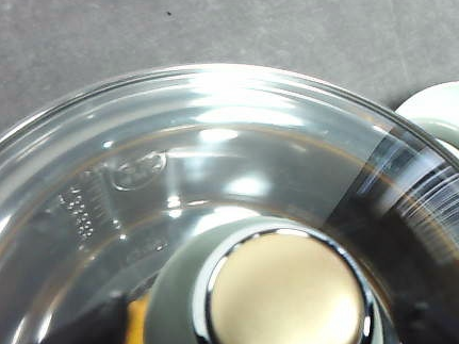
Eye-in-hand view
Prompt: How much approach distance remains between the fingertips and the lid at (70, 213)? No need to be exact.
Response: Approximately 7 cm.

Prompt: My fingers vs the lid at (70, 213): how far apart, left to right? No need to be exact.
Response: Left 8 cm.

